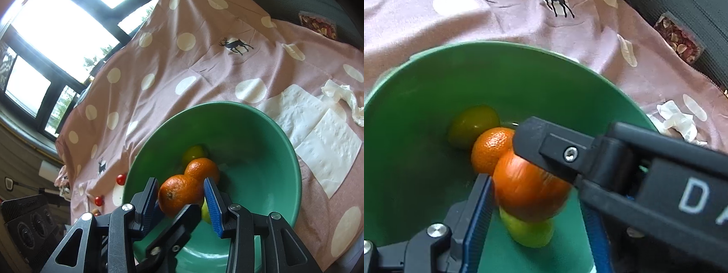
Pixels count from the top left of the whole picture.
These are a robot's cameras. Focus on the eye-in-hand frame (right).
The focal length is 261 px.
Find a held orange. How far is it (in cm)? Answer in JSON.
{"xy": [530, 188], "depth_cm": 11.7}
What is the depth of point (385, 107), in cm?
13.1
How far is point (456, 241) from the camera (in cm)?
7.2
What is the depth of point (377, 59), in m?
0.202
